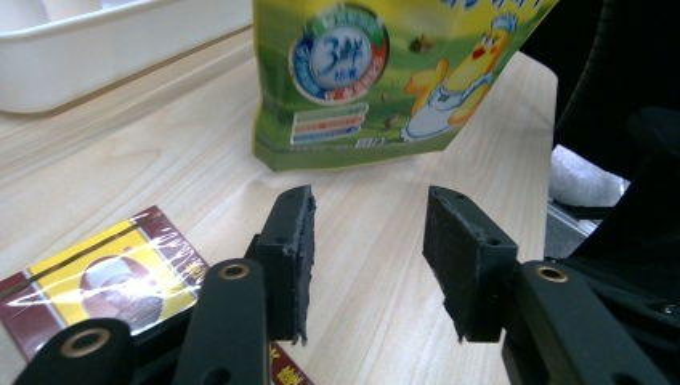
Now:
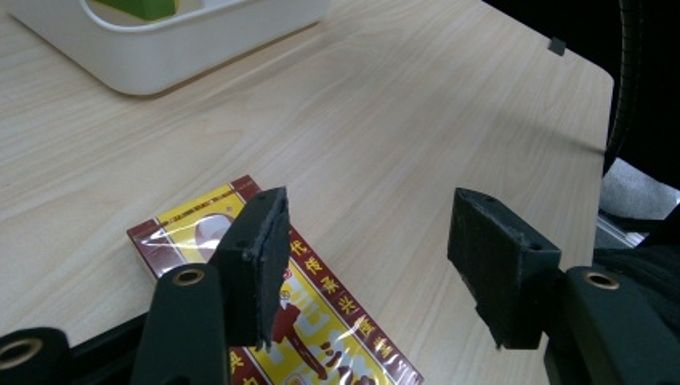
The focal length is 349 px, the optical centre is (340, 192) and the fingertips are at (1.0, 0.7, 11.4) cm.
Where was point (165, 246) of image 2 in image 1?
[38, 304]
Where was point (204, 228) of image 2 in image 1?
[93, 277]
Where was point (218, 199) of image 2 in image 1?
[115, 238]
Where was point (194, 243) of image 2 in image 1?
[79, 295]
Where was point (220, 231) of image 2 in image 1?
[115, 277]
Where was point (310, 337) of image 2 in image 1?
out of view
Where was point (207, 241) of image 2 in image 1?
[97, 291]
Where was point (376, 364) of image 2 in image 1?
out of view
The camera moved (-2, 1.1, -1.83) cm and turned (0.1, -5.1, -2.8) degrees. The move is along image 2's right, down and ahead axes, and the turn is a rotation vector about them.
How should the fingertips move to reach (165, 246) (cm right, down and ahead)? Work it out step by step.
In image 1: (38, 304)
Lens distortion: small
Without the rotation = (38, 304) rotated by (-0.1, 5.1, 2.8) degrees = (84, 284)
Disparity in x = 84 - 165 = -81 px
Pixels from centre = 84 - 340 = -256 px
Depth = (focal length · move right - pixels from centre · move ahead) / disparity = (349 · (-2) - (-256) · (-1.83)) / (-81) = (-698 - 468.48) / (-81) = -1166.48 / (-81) = 14.4 cm
Right of the camera = (x - centre x) · depth / focal length = (165 - 340) · 14.4 / 349 = -7.2 cm
Down from the camera = (y - centre y) · depth / focal length = (246 - 192) · 14.4 / 349 = 2.2 cm
Offset = (right, down, depth) - fingertips = (-7.2, 2.2, 14.4) - (1.0, 0.7, 11.4) = (-8.2, 1.5, 3.0) cm
Would closing now pinch that exact spot? no
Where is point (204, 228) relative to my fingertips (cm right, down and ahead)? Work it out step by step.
In image 1: (93, 277)
Lens distortion: small
Without the rotation = (93, 277) rotated by (-0.1, 5.1, 2.8) degrees = (133, 262)
Disparity in x = 133 - 204 = -71 px
Pixels from centre = 133 - 340 = -207 px
Depth = (focal length · move right - pixels from centre · move ahead) / disparity = (349 · (-2) - (-207) · (-1.83)) / (-71) = (-698 - 378.81) / (-71) = -1076.81 / (-71) = 15.2 cm
Right of the camera = (x - centre x) · depth / focal length = (204 - 340) · 15.2 / 349 = -5.9 cm
Down from the camera = (y - centre y) · depth / focal length = (228 - 192) · 15.2 / 349 = 1.6 cm
Offset = (right, down, depth) - fingertips = (-5.9, 1.6, 15.2) - (1.0, 0.7, 11.4) = (-6.9, 0.9, 3.8) cm
Would closing now pinch that exact spot? no
